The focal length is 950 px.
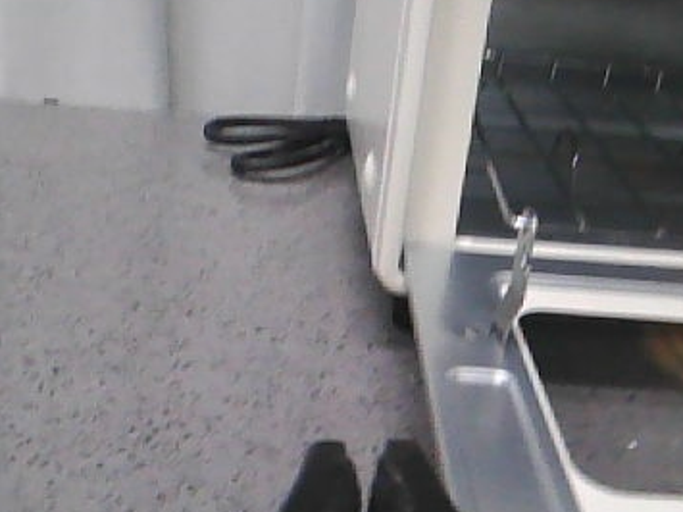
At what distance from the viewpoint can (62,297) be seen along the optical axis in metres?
0.365

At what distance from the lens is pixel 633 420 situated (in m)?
0.314

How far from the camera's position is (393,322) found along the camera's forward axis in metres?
0.361

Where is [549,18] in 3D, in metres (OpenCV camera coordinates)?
(0.111, -0.127, 0.504)

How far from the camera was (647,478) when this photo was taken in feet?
0.943

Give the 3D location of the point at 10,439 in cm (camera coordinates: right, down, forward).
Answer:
(-9.7, 5.4, 28.4)

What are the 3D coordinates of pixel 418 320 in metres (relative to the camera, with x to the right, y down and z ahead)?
(0.023, 0.020, 0.288)

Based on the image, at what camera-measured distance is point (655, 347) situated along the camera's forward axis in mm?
361

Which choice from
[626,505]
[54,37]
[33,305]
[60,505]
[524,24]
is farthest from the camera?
[54,37]

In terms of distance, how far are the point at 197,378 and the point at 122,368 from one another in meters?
0.026

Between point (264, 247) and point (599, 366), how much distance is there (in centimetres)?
15.6

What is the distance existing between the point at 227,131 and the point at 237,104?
70 mm

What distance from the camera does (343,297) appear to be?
0.382 meters

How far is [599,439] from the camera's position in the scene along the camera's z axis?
303 millimetres

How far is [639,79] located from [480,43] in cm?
25.5

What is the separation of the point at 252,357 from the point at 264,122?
23.7 centimetres

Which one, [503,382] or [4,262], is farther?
[4,262]

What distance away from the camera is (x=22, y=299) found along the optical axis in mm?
361

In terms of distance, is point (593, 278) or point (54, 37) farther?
point (54, 37)

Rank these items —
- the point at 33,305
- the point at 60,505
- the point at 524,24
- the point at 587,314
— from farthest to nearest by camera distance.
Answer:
the point at 524,24 > the point at 33,305 > the point at 587,314 > the point at 60,505

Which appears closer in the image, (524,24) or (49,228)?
(49,228)

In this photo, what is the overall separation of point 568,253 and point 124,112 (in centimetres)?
33.3

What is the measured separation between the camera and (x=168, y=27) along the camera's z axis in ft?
1.901
